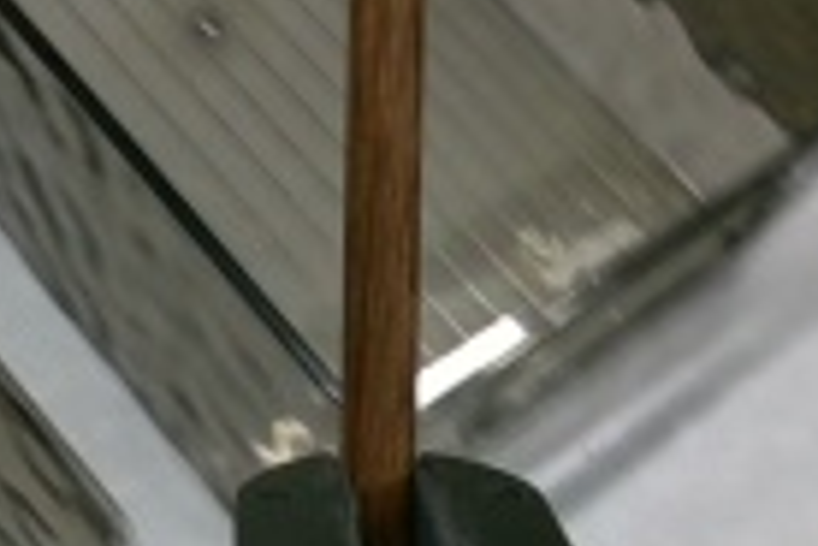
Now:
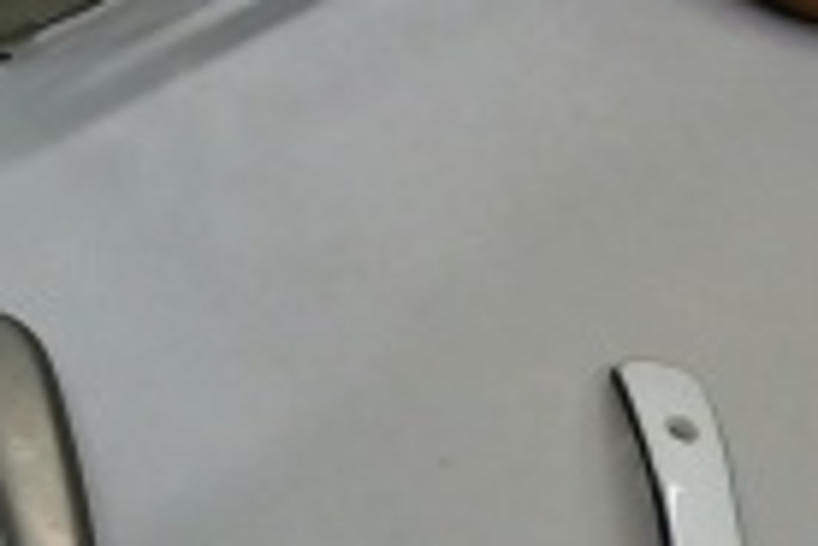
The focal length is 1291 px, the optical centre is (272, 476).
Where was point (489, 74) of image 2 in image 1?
out of view
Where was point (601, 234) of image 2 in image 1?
out of view
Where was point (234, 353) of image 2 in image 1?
out of view
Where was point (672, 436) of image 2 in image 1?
out of view
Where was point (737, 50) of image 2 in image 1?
out of view
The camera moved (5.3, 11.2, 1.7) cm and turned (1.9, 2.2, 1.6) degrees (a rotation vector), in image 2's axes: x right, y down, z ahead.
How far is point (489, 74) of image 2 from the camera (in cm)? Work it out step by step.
Match in image 1: out of view, so can't triangulate
Depth ≈ 27.2 cm
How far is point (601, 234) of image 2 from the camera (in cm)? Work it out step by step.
Match in image 1: out of view, so can't triangulate
Depth ≈ 25.8 cm
